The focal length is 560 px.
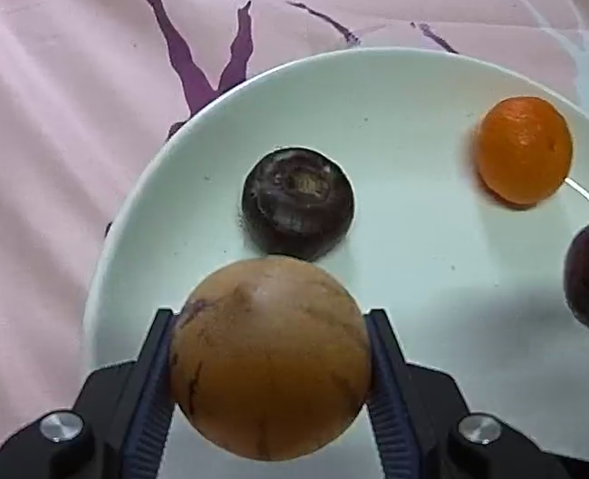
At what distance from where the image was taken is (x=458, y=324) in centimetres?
20.8

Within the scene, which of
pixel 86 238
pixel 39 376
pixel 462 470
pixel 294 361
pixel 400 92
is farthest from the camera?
pixel 400 92

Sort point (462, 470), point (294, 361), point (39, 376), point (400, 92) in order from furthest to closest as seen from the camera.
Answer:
1. point (400, 92)
2. point (39, 376)
3. point (294, 361)
4. point (462, 470)

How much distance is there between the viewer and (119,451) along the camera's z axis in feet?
0.255

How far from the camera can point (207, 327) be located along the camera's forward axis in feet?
0.330

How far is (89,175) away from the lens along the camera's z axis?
213 millimetres

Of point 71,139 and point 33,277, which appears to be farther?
point 71,139

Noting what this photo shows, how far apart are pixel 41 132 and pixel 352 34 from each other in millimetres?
159

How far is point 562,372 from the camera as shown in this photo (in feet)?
0.671

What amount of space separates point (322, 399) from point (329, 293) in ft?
0.068

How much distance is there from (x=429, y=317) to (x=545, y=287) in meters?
0.057

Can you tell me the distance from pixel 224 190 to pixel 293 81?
5.2cm

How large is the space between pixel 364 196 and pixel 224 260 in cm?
6.4

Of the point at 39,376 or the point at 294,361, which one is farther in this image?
the point at 39,376

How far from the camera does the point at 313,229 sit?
194 millimetres

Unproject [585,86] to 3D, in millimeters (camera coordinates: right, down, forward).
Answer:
(174, -86, 290)

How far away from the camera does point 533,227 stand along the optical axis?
0.759ft

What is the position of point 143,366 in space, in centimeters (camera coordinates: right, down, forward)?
(-2.7, 2.4, 9.8)

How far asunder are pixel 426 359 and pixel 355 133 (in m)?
0.095

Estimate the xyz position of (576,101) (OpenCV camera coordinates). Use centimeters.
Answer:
(16.2, -7.5, 28.2)

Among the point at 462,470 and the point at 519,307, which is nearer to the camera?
the point at 462,470

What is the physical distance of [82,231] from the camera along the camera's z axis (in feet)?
0.662

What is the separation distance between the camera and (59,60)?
0.782ft
